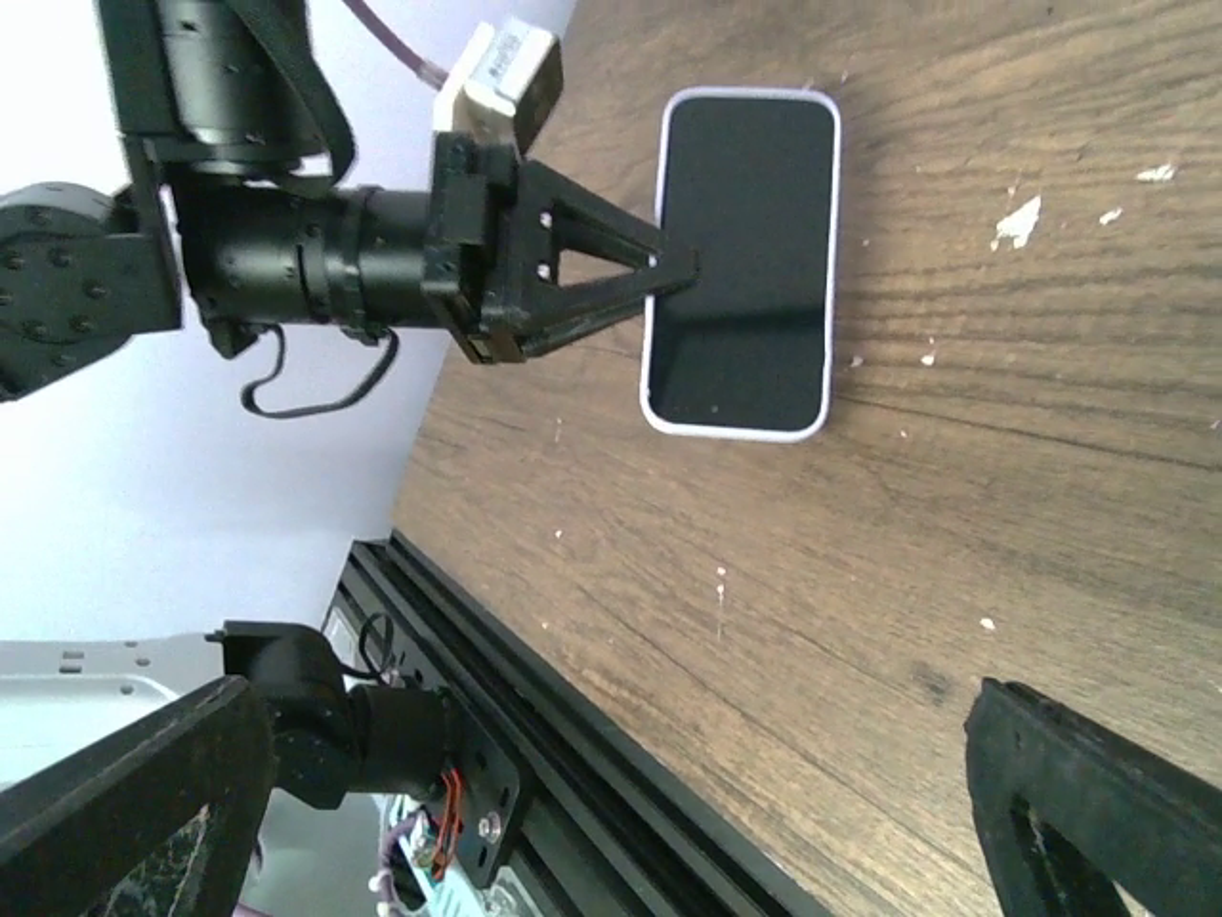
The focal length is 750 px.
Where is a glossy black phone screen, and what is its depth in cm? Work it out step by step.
Location: (747, 247)
Opposite edges: (733, 438), (752, 89)
Apparent size = sqrt((752 - 733)^2 + (438 - 89)^2) = 350 px
True size ≈ 15.1 cm
Depth = focal length * true size / apparent size = 750 * 15.1 / 350 = 32.4 cm
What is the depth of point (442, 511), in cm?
59.3
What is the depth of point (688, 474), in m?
0.376
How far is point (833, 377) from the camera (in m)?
0.321
